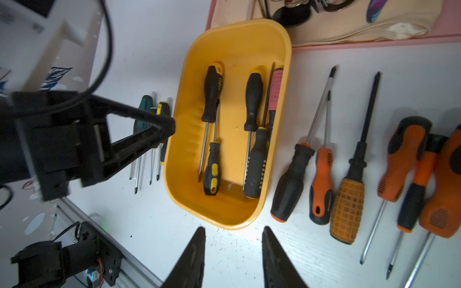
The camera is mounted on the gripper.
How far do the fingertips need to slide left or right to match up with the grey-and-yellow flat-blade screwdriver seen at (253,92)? 3.2 centimetres to the right or so.
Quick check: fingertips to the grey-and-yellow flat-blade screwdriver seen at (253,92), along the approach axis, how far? 18.0 centimetres forward.
